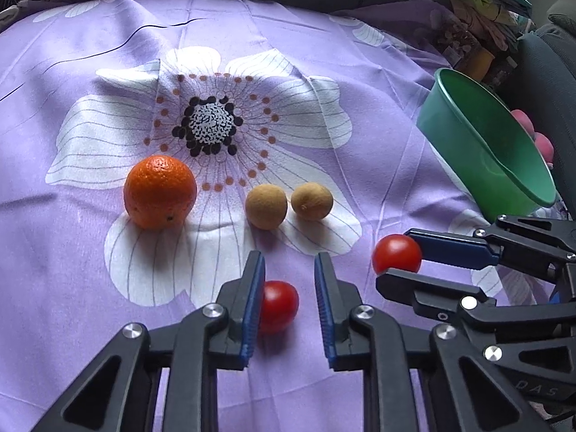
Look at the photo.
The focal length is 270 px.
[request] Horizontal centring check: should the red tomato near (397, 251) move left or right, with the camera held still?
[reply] left
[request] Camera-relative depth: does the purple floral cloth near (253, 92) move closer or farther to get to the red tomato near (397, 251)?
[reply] closer
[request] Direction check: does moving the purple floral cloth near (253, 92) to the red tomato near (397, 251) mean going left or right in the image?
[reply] right
